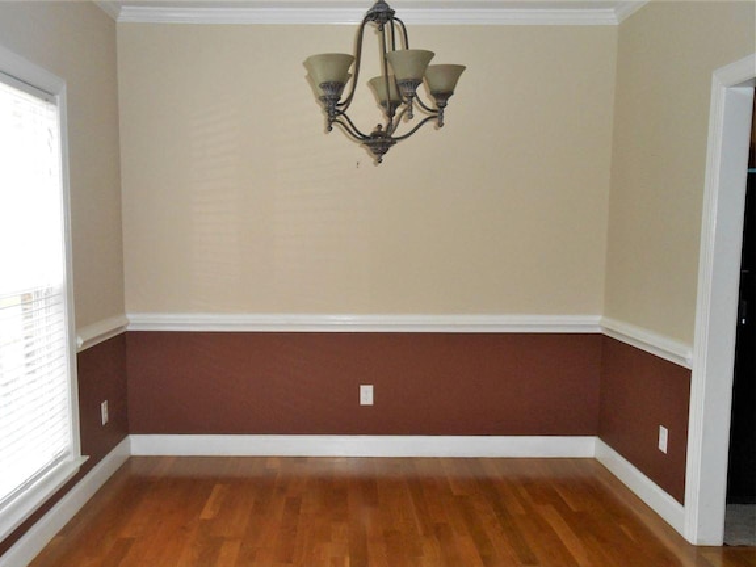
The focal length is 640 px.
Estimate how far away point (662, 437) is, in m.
3.160
